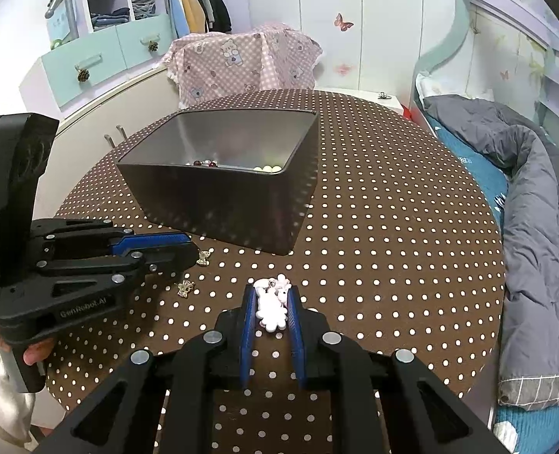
Operator: Relative to the camera, is the surface at (x=415, y=196) nearer than the surface at (x=367, y=53)?
Options: Yes | No
Robot: Yes
Operator: Relative to the camera, is the surface at (x=259, y=350) nearer than the surface at (x=137, y=242)?
Options: No | Yes
Robot: Yes
Operator: Relative to the camera, is the surface at (x=298, y=300) nearer than the surface at (x=77, y=300)?
Options: No | Yes
Robot: No
